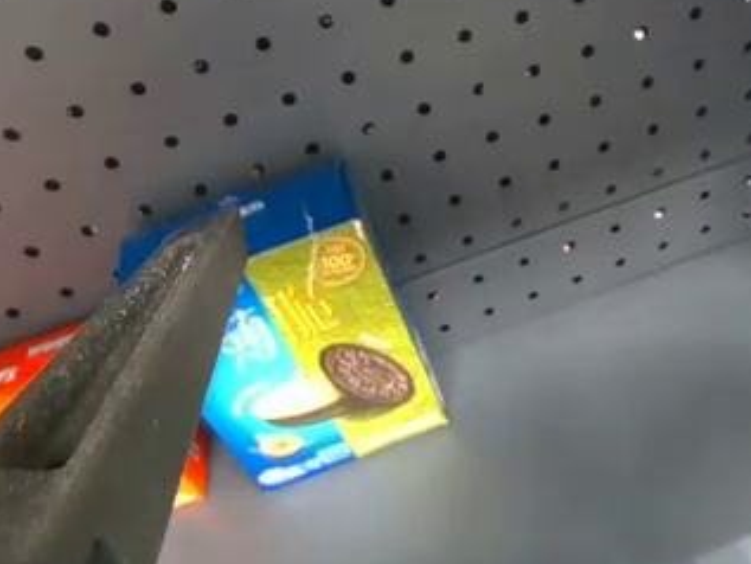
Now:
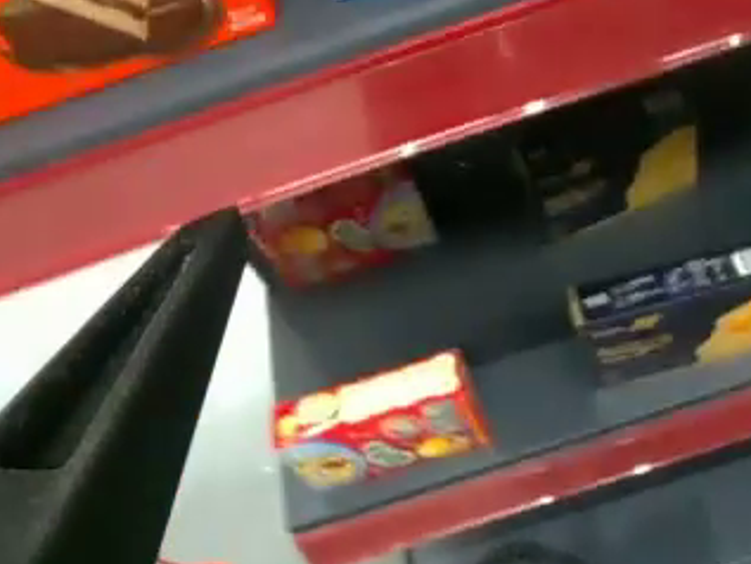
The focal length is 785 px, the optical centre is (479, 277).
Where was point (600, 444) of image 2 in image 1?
out of view
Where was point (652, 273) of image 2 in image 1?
out of view
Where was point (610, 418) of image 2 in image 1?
out of view
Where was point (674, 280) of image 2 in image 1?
out of view
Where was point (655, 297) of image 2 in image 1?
out of view
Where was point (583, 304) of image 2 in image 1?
out of view
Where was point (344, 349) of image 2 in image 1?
out of view
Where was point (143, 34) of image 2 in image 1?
out of view
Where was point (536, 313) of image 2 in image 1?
out of view
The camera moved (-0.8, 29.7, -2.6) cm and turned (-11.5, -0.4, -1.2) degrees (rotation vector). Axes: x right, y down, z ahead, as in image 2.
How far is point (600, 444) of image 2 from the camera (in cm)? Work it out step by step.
Same point in image 1: out of view, so can't triangulate
Depth by eye ≈ 62.6 cm
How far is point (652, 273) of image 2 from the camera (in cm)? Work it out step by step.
Same point in image 1: out of view, so can't triangulate
Depth by eye ≈ 57.3 cm
